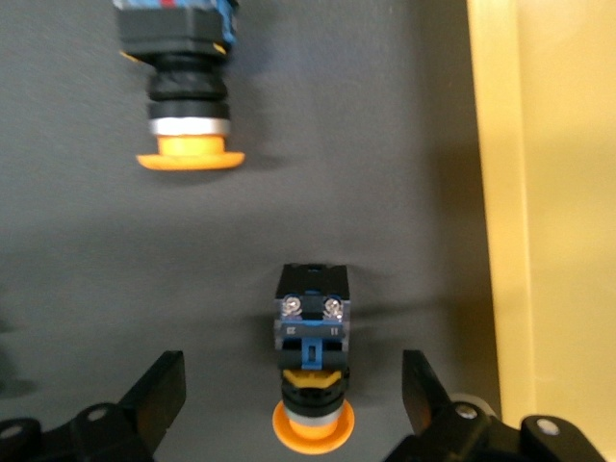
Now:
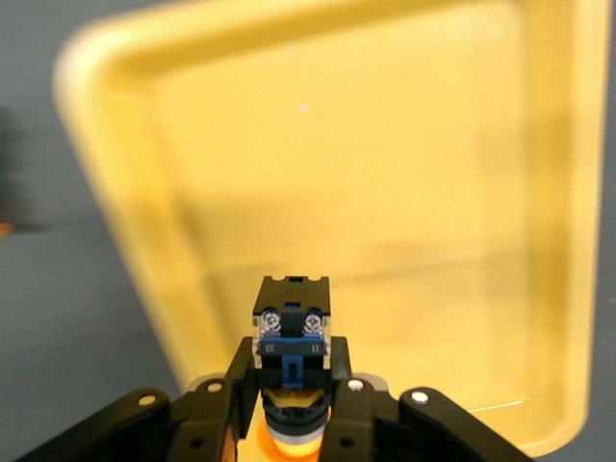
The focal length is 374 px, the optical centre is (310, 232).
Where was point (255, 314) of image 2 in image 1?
moved
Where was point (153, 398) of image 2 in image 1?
on the gripper
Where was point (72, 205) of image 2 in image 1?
[341, 124]
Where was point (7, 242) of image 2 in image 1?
[228, 183]
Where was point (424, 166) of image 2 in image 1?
out of view
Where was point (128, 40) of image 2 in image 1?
out of view
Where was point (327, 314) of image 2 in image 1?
moved
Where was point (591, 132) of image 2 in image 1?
out of view
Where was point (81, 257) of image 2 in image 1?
[334, 208]
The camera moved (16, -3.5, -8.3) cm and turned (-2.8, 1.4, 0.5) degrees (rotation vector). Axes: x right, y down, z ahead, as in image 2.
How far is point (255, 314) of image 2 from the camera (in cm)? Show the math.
Match in image 1: it moved, so can't triangulate
Depth by eye ≈ 13.7 cm
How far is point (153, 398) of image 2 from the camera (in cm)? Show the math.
Match in image 1: it moves with the camera, so can't triangulate
Depth by eye ≈ 10.9 cm
